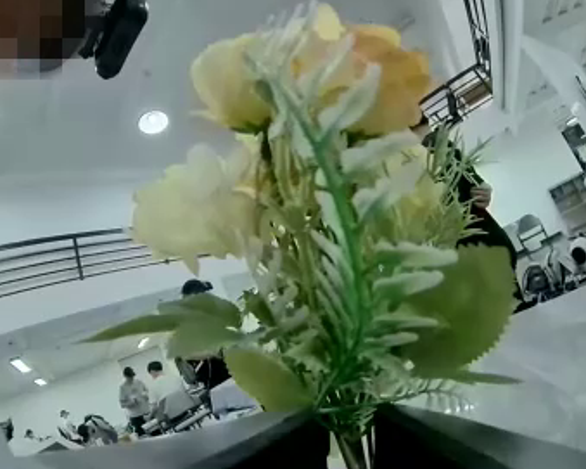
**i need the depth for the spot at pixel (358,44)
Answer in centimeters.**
9.3 cm.

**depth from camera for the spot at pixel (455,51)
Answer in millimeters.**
3889 mm.

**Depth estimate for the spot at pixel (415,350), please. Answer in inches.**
3.5 in.

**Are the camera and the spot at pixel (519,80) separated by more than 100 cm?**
Yes.

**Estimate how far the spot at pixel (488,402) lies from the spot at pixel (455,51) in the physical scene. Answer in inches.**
231.3 in.

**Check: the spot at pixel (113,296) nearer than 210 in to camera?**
Yes.

